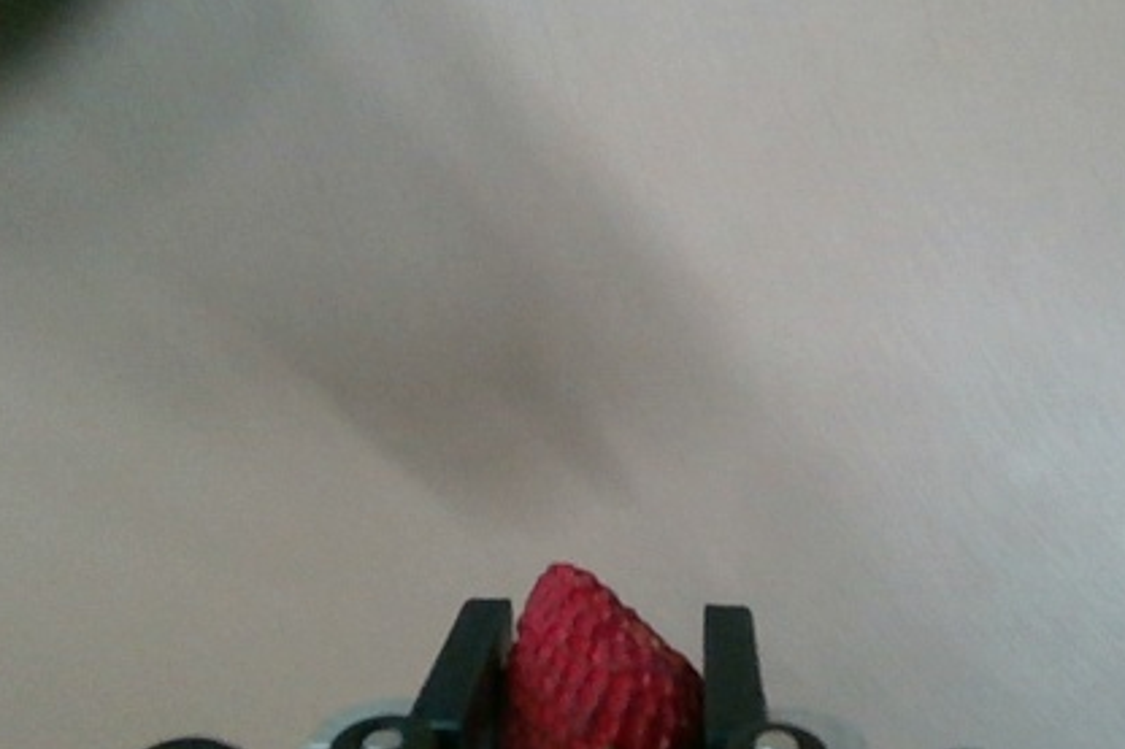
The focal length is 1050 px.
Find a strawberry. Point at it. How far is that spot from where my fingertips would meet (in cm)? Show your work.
Where the fingertips would meet: pixel (605, 705), depth ≈ 16.4 cm
Strawberry: pixel (604, 704), depth ≈ 12.9 cm
Forward = object depth - fingertip depth = 12.9 - 16.4 = -3.5 cm
Right of the fingertips ≈ 0.2 cm
Down from the fingertips ≈ -1.3 cm
Total distance = sqrt(forward^2 + right^2 + down^2) = sqrt((-3.5)^2 + 0.2^2 + (-1.3)^2) = 3.7 cm
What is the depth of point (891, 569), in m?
0.216
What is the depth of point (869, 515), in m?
0.214
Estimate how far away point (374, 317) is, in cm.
21.0
